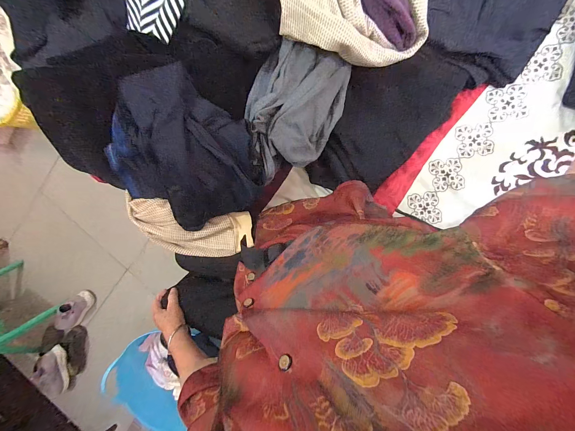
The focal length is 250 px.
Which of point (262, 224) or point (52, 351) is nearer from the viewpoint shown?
point (262, 224)

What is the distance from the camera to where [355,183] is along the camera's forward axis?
0.445 meters

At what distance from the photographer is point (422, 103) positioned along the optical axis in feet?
1.618

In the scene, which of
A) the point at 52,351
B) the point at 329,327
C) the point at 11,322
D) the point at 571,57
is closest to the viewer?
the point at 329,327

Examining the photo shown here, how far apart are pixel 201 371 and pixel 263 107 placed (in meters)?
0.488

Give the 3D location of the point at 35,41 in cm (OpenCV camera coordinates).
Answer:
(-50.9, -35.1, 50.5)

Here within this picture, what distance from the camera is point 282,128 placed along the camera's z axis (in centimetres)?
44.4

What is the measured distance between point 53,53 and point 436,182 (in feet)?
2.722

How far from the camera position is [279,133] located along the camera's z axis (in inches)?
17.64

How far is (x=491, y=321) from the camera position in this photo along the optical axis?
0.156m

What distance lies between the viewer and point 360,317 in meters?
0.180

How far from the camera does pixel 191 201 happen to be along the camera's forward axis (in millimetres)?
487

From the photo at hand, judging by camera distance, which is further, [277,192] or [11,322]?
[11,322]

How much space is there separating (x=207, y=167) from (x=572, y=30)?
712 millimetres

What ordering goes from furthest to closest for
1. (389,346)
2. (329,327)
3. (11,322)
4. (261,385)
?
(11,322), (261,385), (329,327), (389,346)

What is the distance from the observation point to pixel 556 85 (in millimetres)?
477

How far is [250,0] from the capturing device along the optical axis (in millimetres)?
436

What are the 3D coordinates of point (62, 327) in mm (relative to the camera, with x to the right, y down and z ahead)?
(-1086, 538, 1206)

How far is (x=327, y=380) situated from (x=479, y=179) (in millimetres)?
536

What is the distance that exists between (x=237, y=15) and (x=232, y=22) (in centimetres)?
1.4

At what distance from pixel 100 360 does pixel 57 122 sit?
1271mm

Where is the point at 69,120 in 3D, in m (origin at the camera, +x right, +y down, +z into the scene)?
(-0.482, -0.210, 0.555)

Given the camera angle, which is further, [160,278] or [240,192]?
[160,278]
